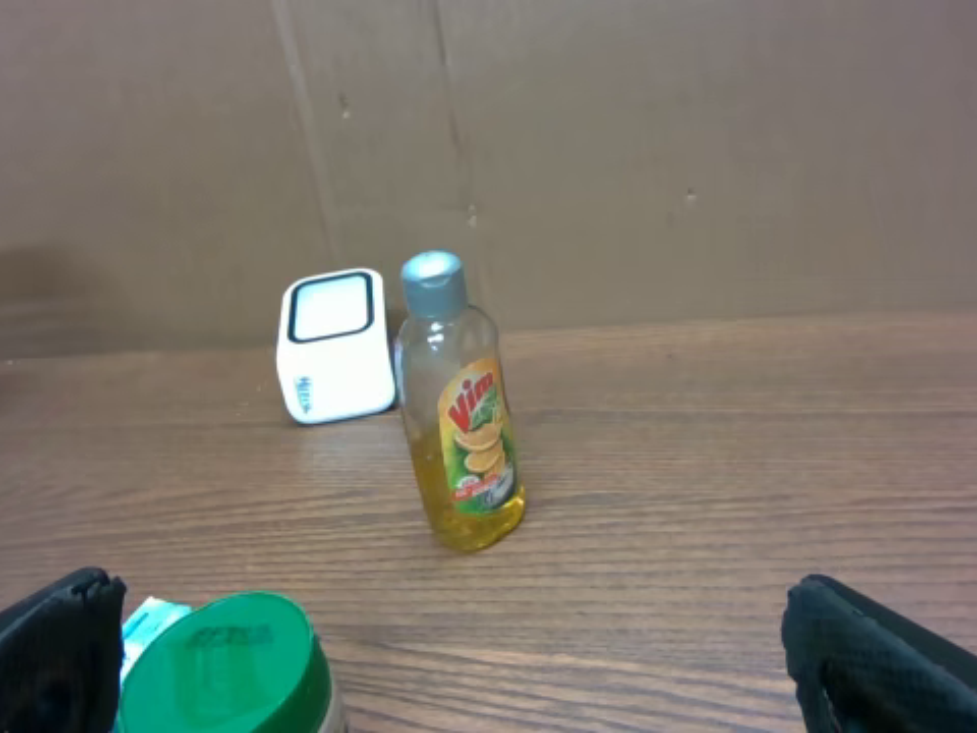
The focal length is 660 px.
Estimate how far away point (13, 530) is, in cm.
46.6
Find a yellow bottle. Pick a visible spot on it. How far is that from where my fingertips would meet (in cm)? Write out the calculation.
Where the fingertips would meet: at (468, 606), depth ~ 9.5 cm
Yellow bottle: at (446, 345), depth ~ 33.0 cm
Forward = object depth - fingertip depth = 33.0 - 9.5 = 23.5 cm
Right of the fingertips ~ -1.1 cm
Down from the fingertips ~ -4.4 cm
Distance = sqrt(forward**2 + right**2 + down**2) = sqrt(23.5**2 + (-1.1)**2 + (-4.4)**2) = 23.9 cm
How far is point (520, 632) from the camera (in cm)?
31.6
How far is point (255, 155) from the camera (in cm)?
62.9
